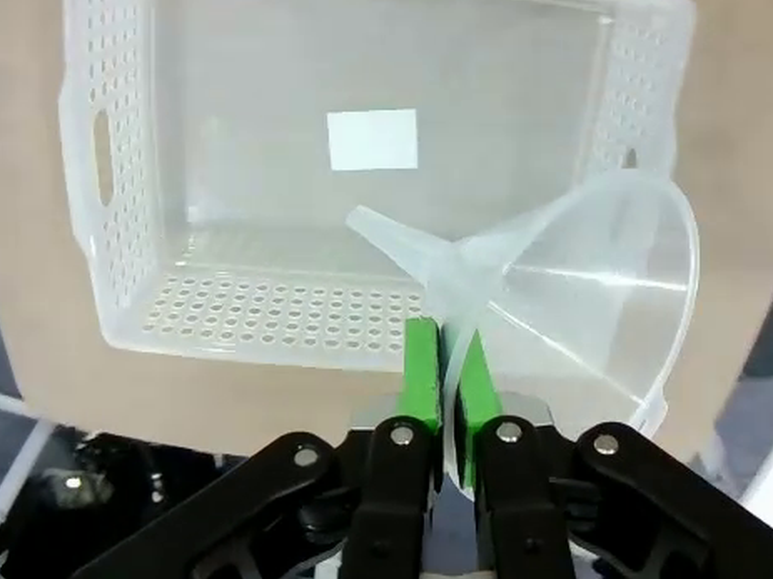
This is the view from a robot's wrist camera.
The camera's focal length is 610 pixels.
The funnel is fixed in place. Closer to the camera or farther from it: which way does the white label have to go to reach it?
closer
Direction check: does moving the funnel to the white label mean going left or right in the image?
left
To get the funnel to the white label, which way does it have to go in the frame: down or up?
up
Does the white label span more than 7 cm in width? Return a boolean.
false
